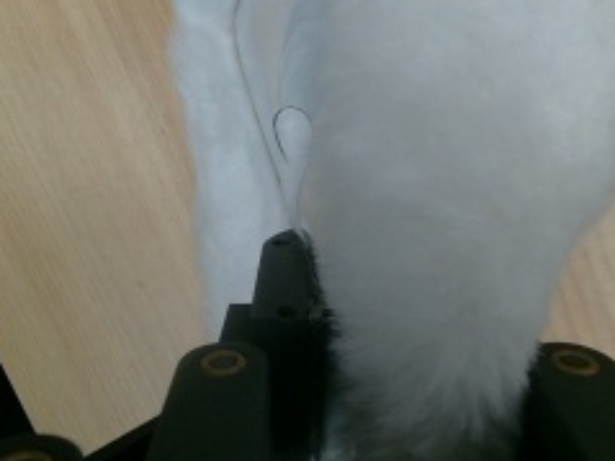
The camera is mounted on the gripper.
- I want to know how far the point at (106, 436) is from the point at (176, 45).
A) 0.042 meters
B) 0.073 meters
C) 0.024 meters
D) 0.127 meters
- D) 0.127 meters
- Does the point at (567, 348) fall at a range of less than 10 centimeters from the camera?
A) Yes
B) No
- A) Yes
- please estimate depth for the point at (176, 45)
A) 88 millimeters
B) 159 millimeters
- B) 159 millimeters
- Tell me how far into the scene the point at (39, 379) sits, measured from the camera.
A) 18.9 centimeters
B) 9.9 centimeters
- A) 18.9 centimeters
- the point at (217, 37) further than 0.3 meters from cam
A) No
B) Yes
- A) No
